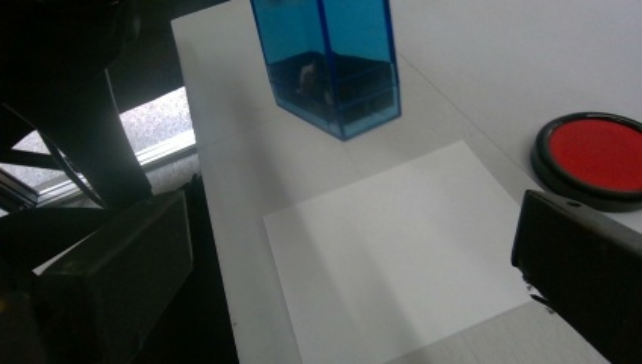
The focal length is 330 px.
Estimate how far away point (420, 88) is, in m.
0.27
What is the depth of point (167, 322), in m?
0.19
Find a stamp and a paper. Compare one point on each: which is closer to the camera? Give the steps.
Stamp: pixel (333, 61), depth ≈ 8.3 cm
Paper: pixel (394, 251), depth ≈ 19.0 cm
Comparison: 8.3 < 19.0
Answer: stamp
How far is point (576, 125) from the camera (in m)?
0.21
